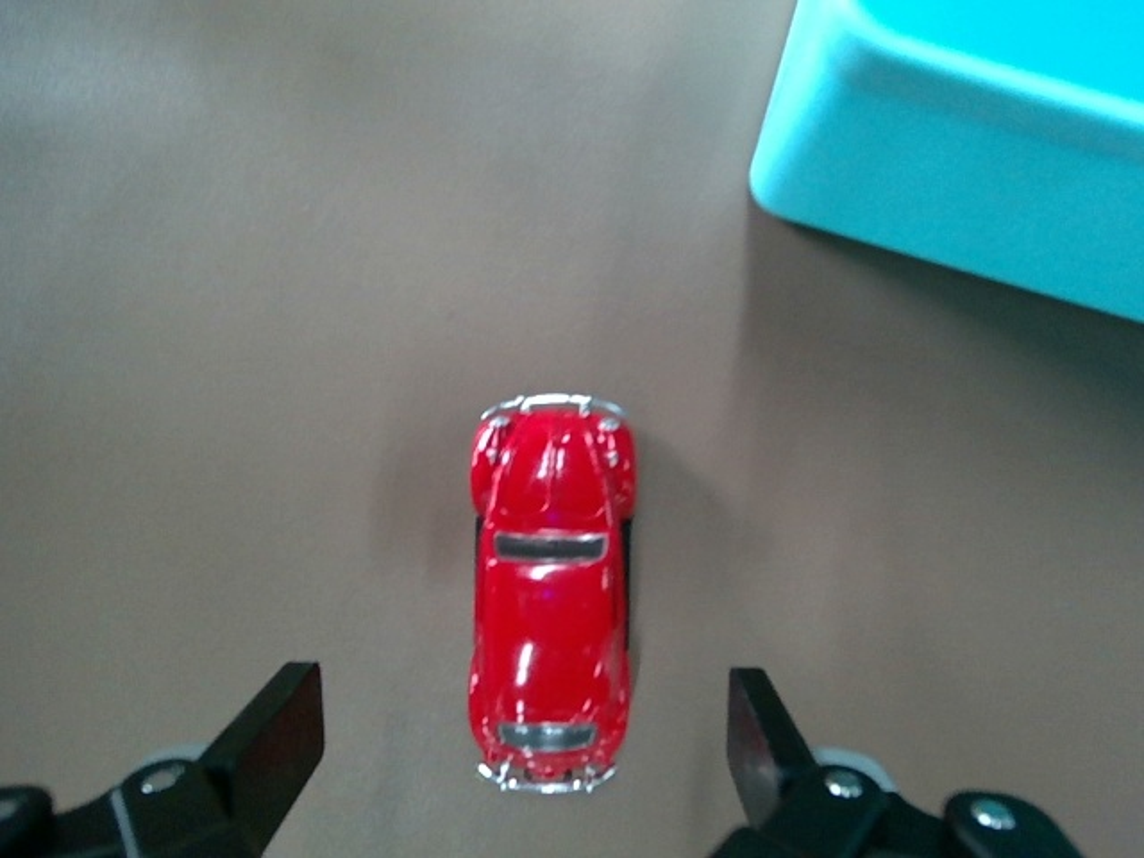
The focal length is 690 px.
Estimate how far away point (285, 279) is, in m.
0.215
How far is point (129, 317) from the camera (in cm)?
21.4
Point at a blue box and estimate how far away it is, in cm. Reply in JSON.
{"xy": [962, 134], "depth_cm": 13.4}
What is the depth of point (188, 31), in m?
0.219
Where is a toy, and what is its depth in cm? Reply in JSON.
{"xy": [555, 454], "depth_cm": 19.0}
